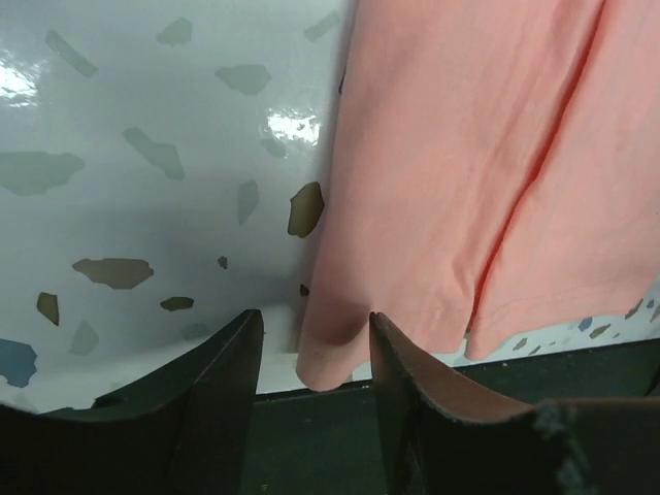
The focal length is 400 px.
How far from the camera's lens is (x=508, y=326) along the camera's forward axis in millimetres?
210

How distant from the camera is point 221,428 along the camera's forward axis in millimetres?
93

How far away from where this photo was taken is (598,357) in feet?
0.983

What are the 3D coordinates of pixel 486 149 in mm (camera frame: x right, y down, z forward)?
(56, -38, 150)

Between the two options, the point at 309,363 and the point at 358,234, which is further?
the point at 309,363

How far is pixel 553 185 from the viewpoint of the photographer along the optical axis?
0.576 feet

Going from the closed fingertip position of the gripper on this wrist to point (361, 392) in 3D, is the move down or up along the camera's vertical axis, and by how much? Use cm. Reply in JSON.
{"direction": "down", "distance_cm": 4.7}

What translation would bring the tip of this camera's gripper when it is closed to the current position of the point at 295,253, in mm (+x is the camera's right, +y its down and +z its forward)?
(-6, -24, -6)

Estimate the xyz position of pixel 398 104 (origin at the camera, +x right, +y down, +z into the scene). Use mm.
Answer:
(19, -46, 125)

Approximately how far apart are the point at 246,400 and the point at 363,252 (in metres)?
0.061

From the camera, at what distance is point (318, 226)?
14.0cm

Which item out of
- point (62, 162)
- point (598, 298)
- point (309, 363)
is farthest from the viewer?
point (598, 298)

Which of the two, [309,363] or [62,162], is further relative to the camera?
[309,363]

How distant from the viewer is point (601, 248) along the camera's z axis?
22.0 centimetres

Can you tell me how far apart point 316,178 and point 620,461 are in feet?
0.361

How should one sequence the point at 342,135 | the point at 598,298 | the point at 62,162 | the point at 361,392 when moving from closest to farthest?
the point at 62,162 < the point at 342,135 < the point at 361,392 < the point at 598,298

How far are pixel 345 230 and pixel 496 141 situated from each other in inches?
2.69

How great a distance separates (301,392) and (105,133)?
0.442 ft

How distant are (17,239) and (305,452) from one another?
16.3cm

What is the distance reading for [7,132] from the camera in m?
0.092

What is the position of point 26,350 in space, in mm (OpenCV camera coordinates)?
(-95, 31, 122)

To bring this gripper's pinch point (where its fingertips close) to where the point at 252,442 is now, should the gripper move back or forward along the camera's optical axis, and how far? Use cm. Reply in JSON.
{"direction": "forward", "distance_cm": 3.9}

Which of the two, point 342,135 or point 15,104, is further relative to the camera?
point 342,135

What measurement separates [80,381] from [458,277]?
0.150 meters

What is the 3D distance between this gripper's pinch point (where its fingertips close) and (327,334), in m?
0.010

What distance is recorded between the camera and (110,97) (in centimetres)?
9.6

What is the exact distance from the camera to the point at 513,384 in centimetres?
26.5
